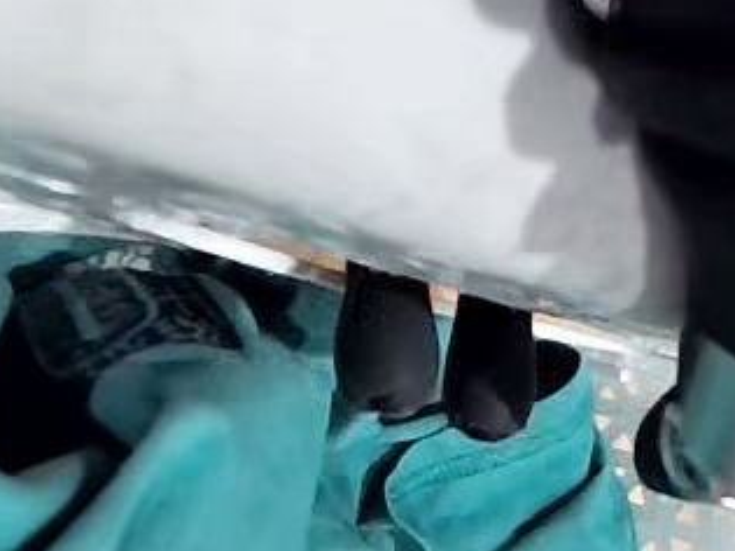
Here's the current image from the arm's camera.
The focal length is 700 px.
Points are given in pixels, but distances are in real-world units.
distance from the spot at x=432, y=155 to the spot at x=521, y=349 ... 7 cm
the spot at x=521, y=349 vs the spot at x=449, y=176 nearer ... the spot at x=449, y=176
camera-to-spot at x=584, y=286 distance ... 7 cm
3D dist the spot at x=712, y=463 to the spot at x=731, y=423 ... 1 cm
the spot at x=453, y=162 depth ... 6 cm
